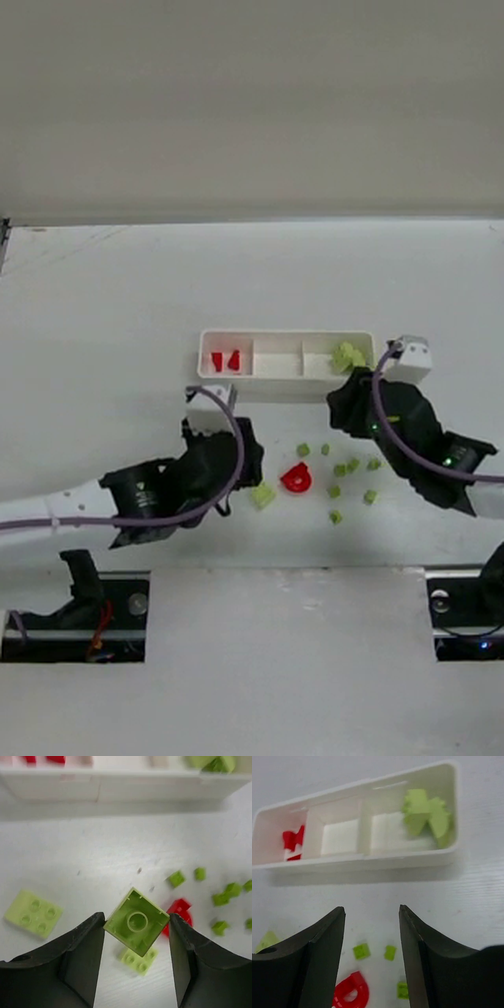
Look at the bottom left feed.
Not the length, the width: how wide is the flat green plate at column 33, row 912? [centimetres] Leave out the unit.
3

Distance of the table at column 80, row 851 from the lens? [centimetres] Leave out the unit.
26

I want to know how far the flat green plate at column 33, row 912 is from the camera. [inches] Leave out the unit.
8

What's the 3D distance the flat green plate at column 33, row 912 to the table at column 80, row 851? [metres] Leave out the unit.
0.09

